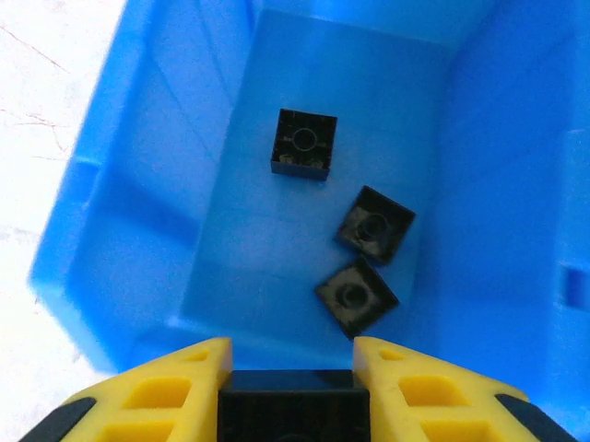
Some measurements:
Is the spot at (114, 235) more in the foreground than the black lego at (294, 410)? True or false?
false

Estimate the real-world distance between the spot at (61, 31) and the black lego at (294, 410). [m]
0.277 meters

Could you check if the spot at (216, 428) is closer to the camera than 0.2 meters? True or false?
true

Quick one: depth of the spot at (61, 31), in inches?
9.3 inches

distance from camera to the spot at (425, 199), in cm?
21.2 centimeters

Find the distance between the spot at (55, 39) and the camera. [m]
0.235 meters

